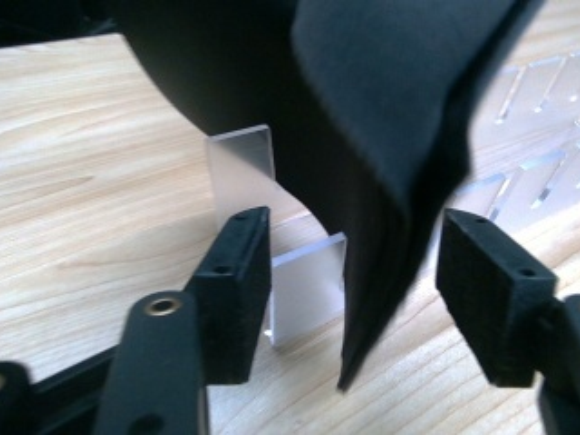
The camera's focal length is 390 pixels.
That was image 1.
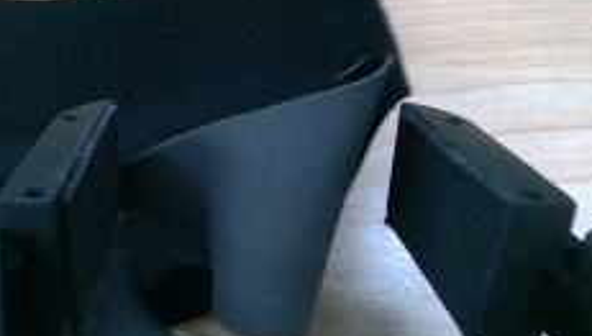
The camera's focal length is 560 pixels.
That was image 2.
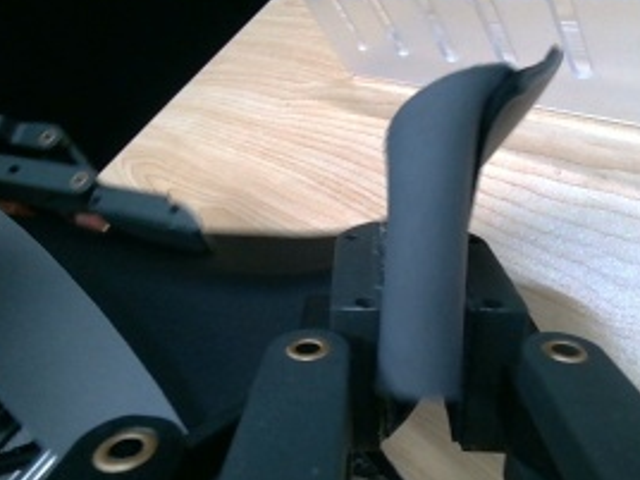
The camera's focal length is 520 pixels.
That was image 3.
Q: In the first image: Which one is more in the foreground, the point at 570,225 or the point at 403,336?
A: The point at 403,336.
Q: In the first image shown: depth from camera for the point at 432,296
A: 8.9 in.
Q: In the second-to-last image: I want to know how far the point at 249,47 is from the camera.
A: 7.0 in.
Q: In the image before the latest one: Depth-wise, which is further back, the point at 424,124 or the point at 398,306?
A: The point at 398,306.
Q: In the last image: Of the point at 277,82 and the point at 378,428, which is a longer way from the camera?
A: The point at 277,82.
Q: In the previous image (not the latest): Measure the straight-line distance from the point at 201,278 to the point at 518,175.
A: 2.8 in.
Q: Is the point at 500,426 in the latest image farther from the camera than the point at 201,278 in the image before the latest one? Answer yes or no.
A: No.
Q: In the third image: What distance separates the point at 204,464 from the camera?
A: 2.5 in.
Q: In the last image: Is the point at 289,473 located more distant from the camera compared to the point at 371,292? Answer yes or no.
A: No.
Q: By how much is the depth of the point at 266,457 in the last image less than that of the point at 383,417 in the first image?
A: 4.9 in.
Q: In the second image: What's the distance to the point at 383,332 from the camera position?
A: 5.4 in.
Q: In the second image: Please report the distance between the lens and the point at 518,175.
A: 3.2 in.
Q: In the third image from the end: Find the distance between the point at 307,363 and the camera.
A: 7.6 in.
